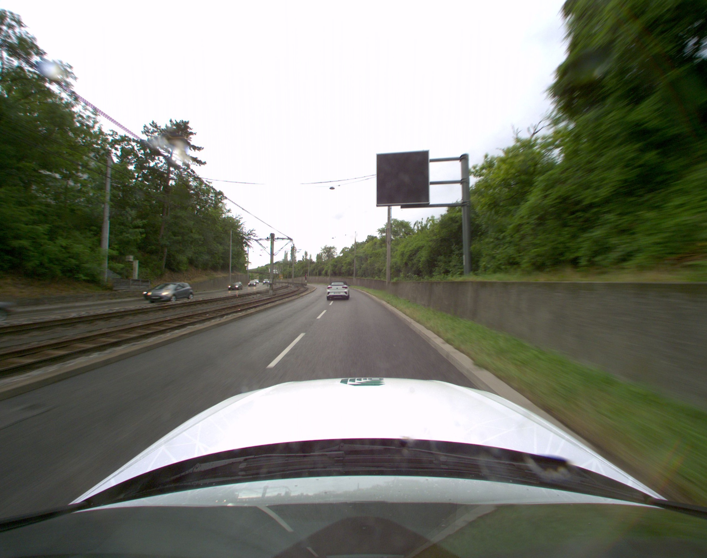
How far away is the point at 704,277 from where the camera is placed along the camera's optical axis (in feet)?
9.08

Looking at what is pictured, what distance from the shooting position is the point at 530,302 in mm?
5047

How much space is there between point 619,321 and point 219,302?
66.7 ft

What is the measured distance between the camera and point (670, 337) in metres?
2.75

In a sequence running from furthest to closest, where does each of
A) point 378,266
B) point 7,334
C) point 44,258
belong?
point 378,266, point 44,258, point 7,334

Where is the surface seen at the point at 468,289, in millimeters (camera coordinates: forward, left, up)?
(7885, -3275, -363)

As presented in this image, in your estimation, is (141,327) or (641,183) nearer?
(641,183)

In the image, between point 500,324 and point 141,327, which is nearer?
point 500,324

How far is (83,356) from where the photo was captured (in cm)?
566

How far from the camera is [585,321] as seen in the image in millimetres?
3772

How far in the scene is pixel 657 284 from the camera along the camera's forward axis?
2.92m

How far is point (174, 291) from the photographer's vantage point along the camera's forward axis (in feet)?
66.4

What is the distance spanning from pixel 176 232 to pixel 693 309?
37.1 metres

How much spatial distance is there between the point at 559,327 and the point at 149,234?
4242 centimetres

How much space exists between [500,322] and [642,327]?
299cm

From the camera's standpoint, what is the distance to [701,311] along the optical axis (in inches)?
99.1

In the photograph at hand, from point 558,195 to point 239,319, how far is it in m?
11.2

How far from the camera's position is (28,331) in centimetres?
813

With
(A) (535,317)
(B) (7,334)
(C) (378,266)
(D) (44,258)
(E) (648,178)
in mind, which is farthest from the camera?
(C) (378,266)

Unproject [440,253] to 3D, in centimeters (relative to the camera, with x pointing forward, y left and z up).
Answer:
(1596, -492, 144)

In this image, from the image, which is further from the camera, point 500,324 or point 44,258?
point 44,258

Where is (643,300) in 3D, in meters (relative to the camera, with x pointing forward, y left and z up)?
(3.04, -3.28, -0.26)

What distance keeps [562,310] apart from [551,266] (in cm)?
375
